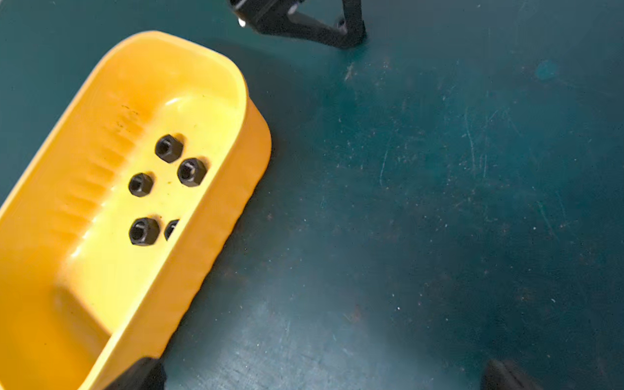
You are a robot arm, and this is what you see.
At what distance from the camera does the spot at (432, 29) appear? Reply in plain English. The range from the camera to the spot at (432, 29) is 26.8 cm.
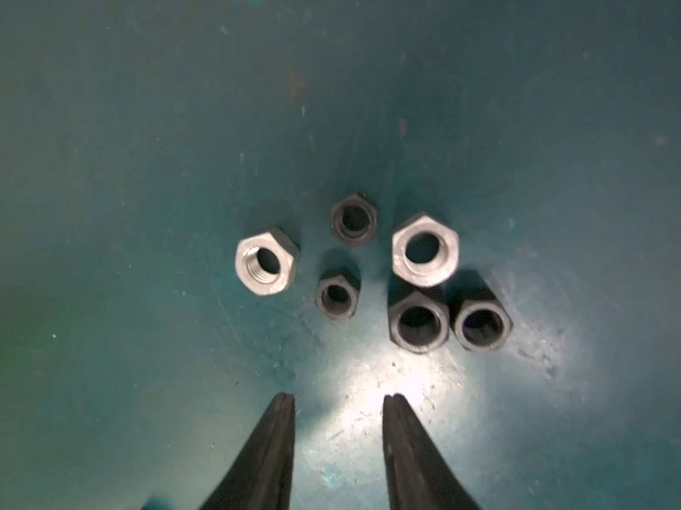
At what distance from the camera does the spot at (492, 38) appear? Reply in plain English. The range from the camera to the spot at (492, 38) is 10.0 cm.
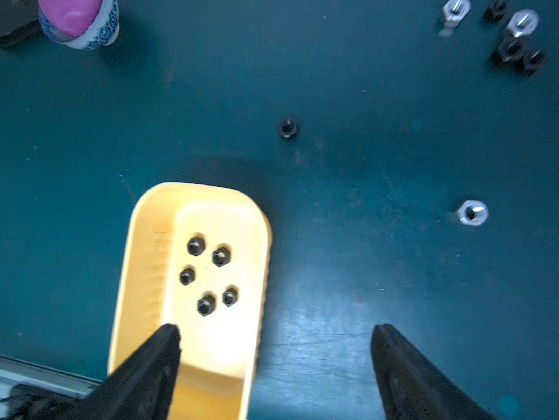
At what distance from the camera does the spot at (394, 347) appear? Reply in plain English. The range from the camera to the spot at (394, 347) is 8.3 cm.
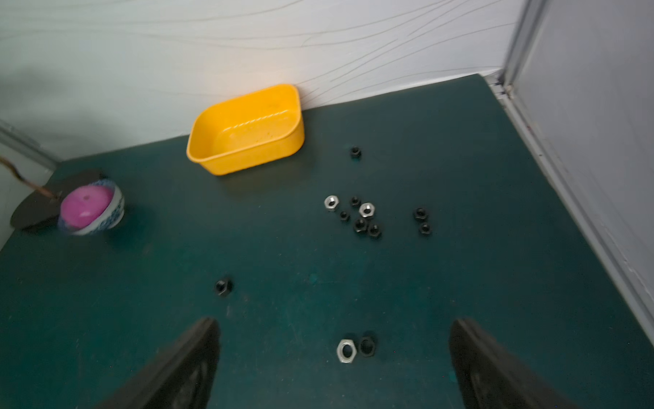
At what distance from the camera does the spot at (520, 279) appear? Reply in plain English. The range from the camera to the spot at (520, 279) is 33.2 cm.
